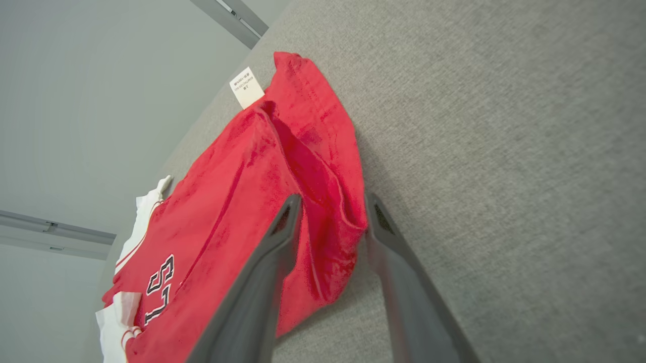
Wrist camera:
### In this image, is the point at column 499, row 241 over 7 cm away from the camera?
Yes

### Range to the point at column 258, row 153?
Roughly 19.3 cm

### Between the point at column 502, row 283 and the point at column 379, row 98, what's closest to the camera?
The point at column 502, row 283

